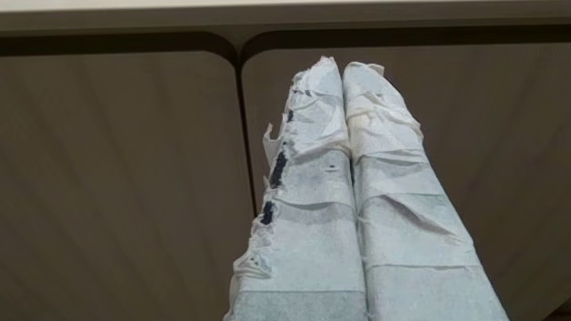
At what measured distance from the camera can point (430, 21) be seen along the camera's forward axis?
34.1 cm

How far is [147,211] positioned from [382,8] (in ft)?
0.980

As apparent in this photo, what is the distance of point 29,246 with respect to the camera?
59.0cm

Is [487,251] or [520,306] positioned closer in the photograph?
[487,251]

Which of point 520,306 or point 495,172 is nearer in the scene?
point 495,172

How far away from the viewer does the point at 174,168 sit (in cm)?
46.3

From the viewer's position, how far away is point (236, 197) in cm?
50.9

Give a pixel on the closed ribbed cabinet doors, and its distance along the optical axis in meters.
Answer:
(10,184), 0.479 meters

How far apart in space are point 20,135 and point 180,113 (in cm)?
11.9

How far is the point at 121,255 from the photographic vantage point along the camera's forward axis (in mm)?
614

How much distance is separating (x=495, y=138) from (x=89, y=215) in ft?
1.154

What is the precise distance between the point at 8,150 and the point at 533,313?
728mm

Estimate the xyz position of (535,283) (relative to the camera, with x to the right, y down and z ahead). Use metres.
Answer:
(0.312, 0.152, 0.738)

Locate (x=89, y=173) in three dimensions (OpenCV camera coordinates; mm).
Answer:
(-155, 10, 468)

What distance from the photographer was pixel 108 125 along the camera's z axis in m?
0.411

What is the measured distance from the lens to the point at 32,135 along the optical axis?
41.8cm

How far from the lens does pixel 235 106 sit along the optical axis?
1.297 ft
